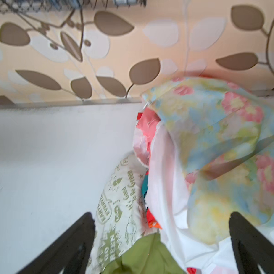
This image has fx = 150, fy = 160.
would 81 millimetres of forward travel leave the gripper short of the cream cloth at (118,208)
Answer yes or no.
yes
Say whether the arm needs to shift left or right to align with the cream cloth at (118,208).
left
